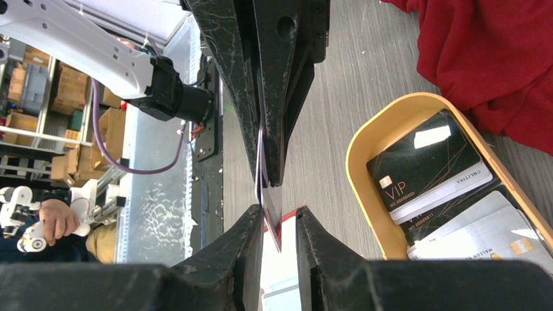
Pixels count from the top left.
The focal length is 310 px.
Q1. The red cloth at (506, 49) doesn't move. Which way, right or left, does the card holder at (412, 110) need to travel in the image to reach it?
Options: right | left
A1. right

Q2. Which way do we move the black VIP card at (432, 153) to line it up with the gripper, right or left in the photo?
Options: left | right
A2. left

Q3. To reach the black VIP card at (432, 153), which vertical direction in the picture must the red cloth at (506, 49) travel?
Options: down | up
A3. down

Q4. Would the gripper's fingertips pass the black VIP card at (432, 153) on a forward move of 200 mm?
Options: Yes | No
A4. Yes

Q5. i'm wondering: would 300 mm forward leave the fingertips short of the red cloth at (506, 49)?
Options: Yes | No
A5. No

